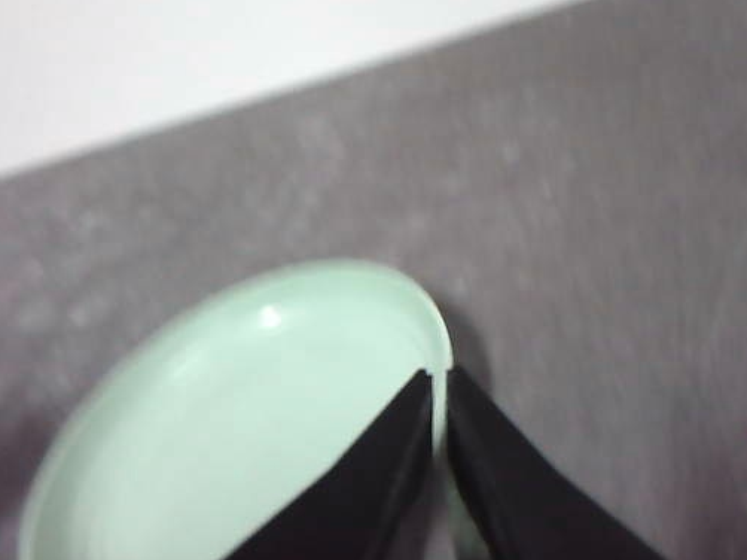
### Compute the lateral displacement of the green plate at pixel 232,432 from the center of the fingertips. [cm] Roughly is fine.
10 cm left

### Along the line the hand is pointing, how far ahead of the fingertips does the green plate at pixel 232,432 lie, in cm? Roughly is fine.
16 cm

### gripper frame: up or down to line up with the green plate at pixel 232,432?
down

